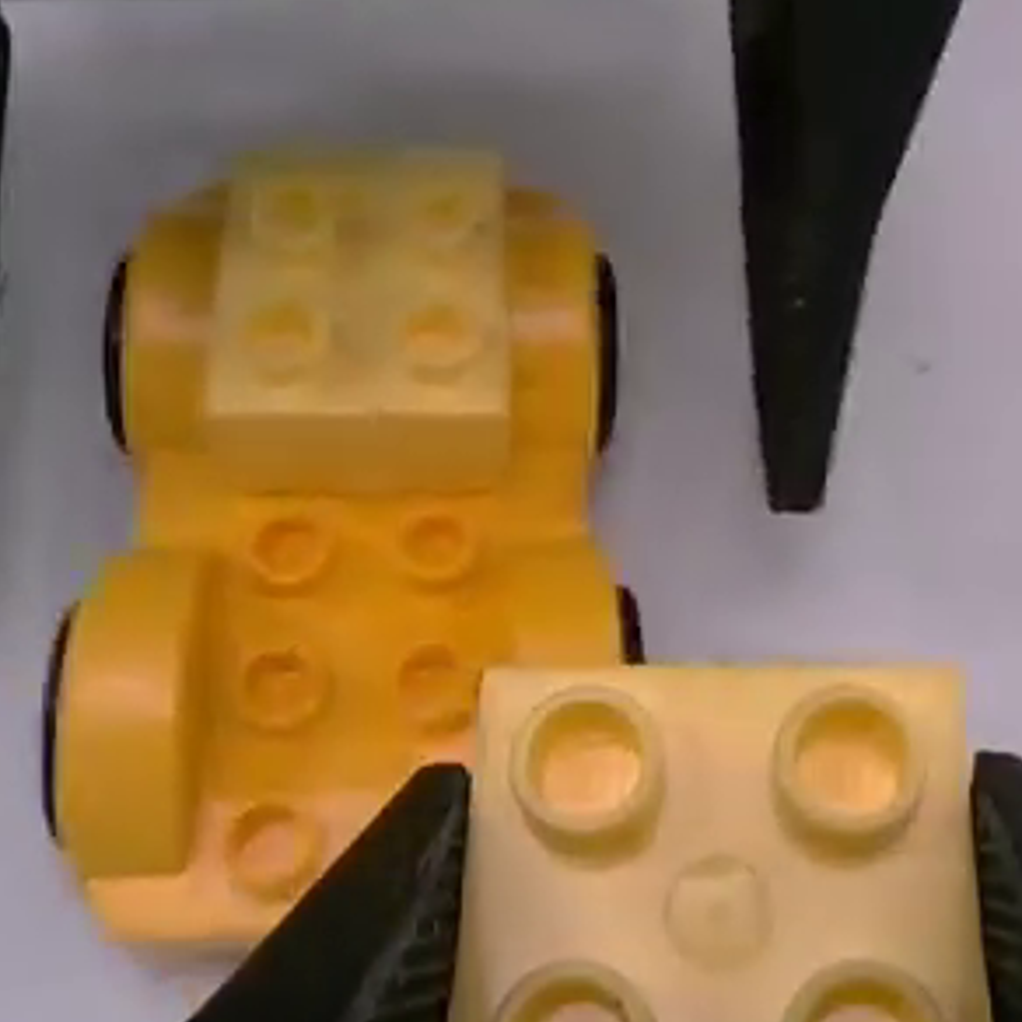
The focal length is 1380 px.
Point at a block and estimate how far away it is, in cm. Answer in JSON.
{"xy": [719, 957], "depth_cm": 8.1}
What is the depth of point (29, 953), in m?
0.148
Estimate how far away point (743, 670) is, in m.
0.091
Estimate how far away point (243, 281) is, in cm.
14.7
